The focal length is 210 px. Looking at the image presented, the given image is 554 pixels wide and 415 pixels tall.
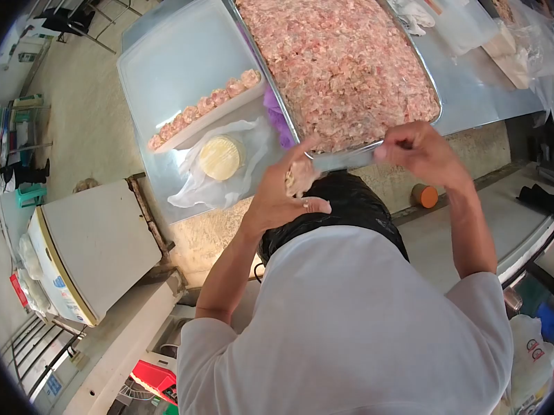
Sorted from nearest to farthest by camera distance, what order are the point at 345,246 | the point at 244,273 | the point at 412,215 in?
the point at 345,246 < the point at 244,273 < the point at 412,215

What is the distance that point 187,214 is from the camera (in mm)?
529

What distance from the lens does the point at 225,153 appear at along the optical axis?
1.344 feet

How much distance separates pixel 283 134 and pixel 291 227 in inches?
7.76

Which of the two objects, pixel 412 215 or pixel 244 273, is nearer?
pixel 244 273

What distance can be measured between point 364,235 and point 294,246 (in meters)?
0.12

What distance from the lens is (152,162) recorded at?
0.50 metres

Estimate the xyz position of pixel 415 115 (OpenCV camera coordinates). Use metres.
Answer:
(0.273, -0.182, 0.325)

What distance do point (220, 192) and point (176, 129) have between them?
17.8cm

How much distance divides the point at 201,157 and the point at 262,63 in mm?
227

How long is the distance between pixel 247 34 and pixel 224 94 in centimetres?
13.9

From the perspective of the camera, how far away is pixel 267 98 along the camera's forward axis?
0.39 meters

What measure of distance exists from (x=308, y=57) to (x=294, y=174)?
0.24 metres

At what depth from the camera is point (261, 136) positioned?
436 millimetres

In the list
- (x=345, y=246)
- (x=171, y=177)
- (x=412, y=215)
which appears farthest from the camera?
(x=412, y=215)

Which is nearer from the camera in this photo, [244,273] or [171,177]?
[244,273]

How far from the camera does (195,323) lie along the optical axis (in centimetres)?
27.6

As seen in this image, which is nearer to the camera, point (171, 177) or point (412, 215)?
point (171, 177)

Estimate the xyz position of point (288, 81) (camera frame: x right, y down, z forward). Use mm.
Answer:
(20, -242, 359)

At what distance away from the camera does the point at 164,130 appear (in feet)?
1.27

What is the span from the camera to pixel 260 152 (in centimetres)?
43.2

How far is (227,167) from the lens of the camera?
0.42 metres

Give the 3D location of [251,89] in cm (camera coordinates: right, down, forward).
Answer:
(-5.0, -22.3, 35.6)
